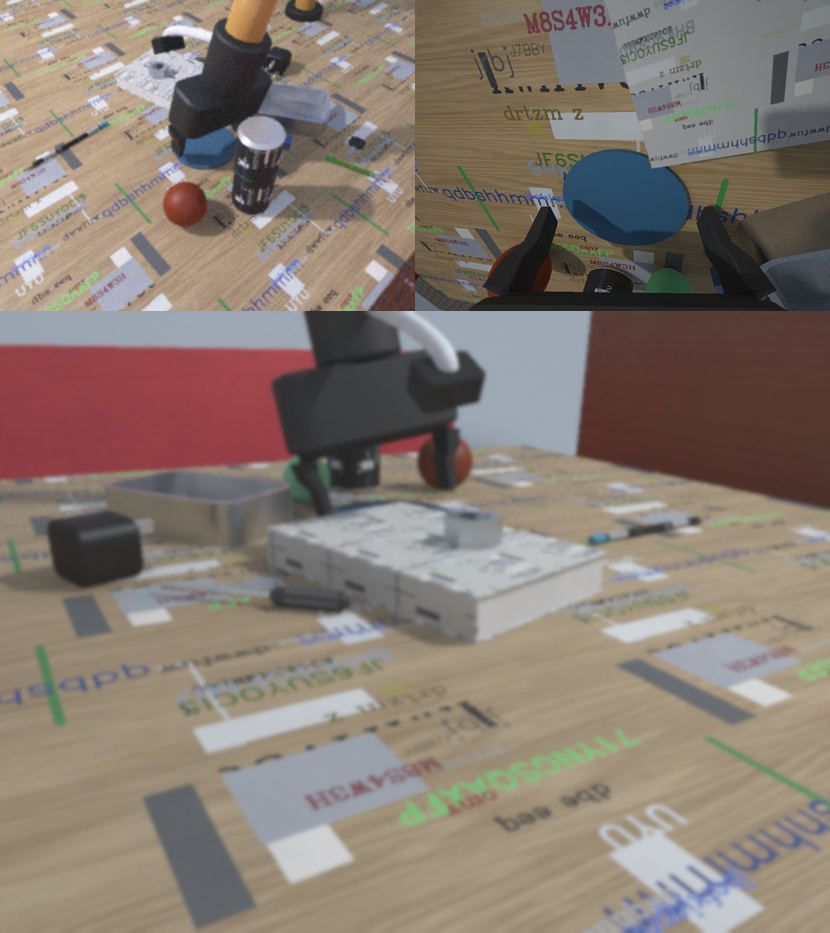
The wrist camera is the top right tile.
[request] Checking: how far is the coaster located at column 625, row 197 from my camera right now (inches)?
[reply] about 5.4 in
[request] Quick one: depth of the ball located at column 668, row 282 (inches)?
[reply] about 6.2 in
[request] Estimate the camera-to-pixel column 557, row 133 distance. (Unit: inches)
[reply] about 4.9 in
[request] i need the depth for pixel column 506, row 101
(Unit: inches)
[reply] about 4.7 in
